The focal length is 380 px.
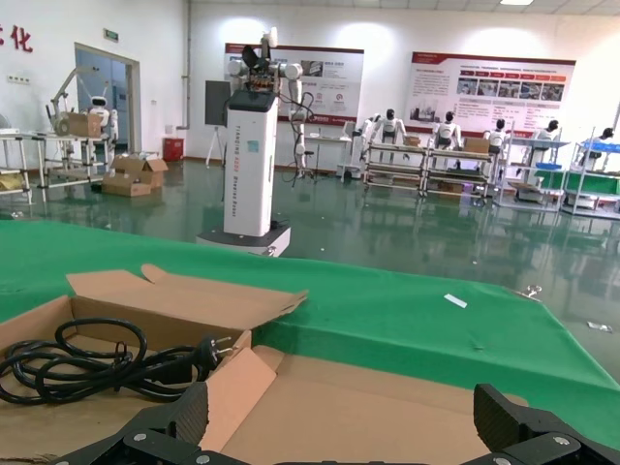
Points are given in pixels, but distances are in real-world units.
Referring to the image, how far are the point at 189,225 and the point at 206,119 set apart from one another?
141.49 inches

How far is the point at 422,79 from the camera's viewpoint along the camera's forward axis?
20.169ft

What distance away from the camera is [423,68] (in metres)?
6.09

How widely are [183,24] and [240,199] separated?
5.56 metres

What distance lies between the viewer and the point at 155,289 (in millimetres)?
601

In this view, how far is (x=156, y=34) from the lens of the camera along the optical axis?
20.215 feet

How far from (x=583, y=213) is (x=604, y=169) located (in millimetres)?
650

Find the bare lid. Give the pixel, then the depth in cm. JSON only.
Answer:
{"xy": [387, 407], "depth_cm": 39.5}

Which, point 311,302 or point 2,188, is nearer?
point 311,302

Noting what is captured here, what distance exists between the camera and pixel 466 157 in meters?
5.64

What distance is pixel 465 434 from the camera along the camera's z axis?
36.3 cm

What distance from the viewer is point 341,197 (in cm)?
536.7

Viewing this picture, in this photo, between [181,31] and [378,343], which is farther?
[181,31]

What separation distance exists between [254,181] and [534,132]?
5361 mm

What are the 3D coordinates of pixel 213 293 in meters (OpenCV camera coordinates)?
(-0.163, 0.096, 0.627)

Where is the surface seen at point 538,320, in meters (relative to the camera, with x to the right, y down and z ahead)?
(0.370, 0.140, 0.616)

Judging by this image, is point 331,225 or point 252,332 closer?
point 252,332

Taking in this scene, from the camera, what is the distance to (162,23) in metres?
6.23
